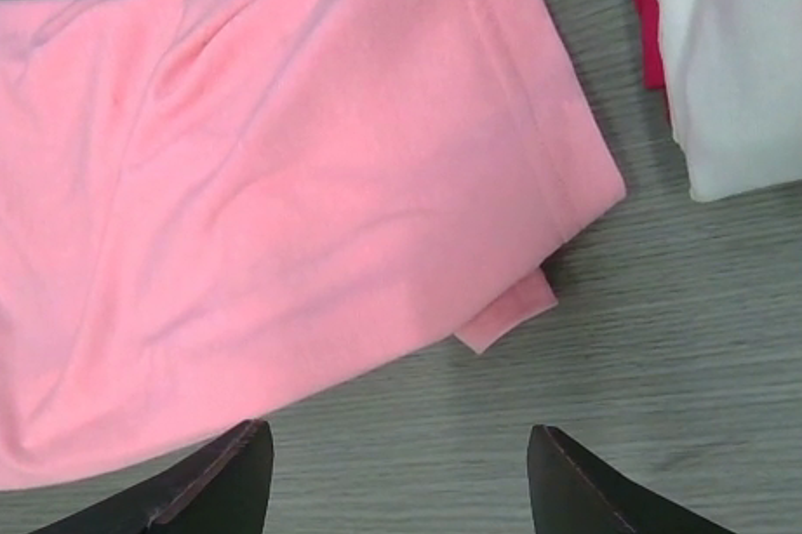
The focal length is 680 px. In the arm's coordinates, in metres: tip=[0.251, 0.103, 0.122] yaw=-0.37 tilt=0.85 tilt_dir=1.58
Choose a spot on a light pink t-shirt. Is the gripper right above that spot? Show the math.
Light pink t-shirt: pixel (197, 204)
Spot straight below the gripper: (514, 382)
Error right in the picture ~ -0.124 m
Error up in the picture ~ 0.066 m
Picture right, in the arm's axes = (cos(yaw), sin(yaw)) = (cos(-0.37), sin(-0.37)) = (0.932, -0.362)
Picture up, in the arm's axes = (-sin(yaw), cos(yaw)) = (0.362, 0.932)
Move = error right * picture right + error up * picture up = -0.124 * (0.932, -0.362) + 0.066 * (0.362, 0.932) = (-0.092, 0.106) m
New position = tip + move = (0.251, 0.103) + (-0.092, 0.106) = (0.159, 0.209) m
Distance to move = sqrt((-0.092)**2 + 0.106**2) = 0.140 m
Lined up (within 0.02 m)? 0.140 >= 0.02, so no
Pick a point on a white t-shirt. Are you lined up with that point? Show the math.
White t-shirt: pixel (754, 82)
Spot straight below the gripper: (514, 382)
Error right in the picture ~ 0.071 m
Error up in the picture ~ 0.083 m
Picture right, in the arm's axes = (cos(yaw), sin(yaw)) = (cos(-0.37), sin(-0.37)) = (0.932, -0.362)
Picture up, in the arm's axes = (-sin(yaw), cos(yaw)) = (0.362, 0.932)
Move = error right * picture right + error up * picture up = 0.071 * (0.932, -0.362) + 0.083 * (0.362, 0.932) = (0.096, 0.052) m
New position = tip + move = (0.251, 0.103) + (0.096, 0.052) = (0.347, 0.155) m
Distance to move = sqrt(0.096**2 + 0.052**2) = 0.109 m
Lined up (within 0.02 m)? 0.109 >= 0.02, so no
